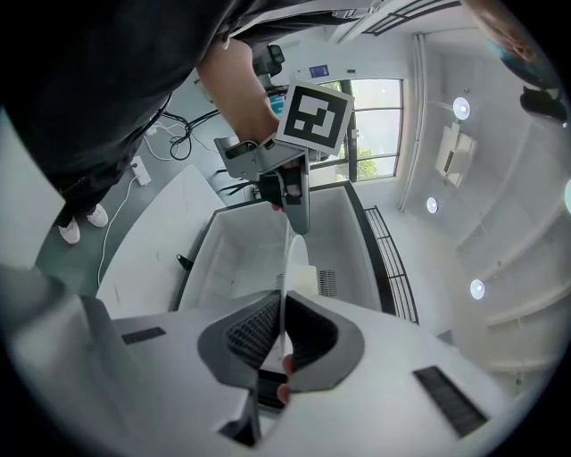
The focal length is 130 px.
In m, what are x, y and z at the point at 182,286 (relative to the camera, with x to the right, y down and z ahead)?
(-0.284, 0.168, 0.297)

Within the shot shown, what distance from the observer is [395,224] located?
4.14m

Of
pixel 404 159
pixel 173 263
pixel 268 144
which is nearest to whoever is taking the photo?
pixel 268 144

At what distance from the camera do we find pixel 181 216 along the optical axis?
36.4 centimetres

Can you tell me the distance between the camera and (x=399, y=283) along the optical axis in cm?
305.5

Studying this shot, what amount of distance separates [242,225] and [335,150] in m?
0.42

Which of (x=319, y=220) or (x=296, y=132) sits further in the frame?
(x=319, y=220)

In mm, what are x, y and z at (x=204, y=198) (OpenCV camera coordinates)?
(-312, -101, 466)

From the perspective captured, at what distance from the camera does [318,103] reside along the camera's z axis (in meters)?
0.09

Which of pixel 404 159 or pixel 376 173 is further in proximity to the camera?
pixel 376 173

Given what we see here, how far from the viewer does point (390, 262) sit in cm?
351.4

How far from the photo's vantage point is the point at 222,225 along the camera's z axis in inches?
18.41

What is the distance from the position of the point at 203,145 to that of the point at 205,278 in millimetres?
2144

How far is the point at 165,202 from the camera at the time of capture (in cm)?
31.4

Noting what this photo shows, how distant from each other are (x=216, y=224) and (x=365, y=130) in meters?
4.91

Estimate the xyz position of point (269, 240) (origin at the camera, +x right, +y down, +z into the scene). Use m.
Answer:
(-0.063, 0.062, 0.523)

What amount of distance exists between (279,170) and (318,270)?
35.9 cm

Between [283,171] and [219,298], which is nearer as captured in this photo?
[283,171]

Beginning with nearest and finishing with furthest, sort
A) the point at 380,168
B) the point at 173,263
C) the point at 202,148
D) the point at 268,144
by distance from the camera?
1. the point at 268,144
2. the point at 173,263
3. the point at 202,148
4. the point at 380,168

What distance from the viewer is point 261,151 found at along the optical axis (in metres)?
0.13

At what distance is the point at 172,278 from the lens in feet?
0.97

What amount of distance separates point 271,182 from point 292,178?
0.05 metres

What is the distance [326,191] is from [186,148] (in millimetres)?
1952
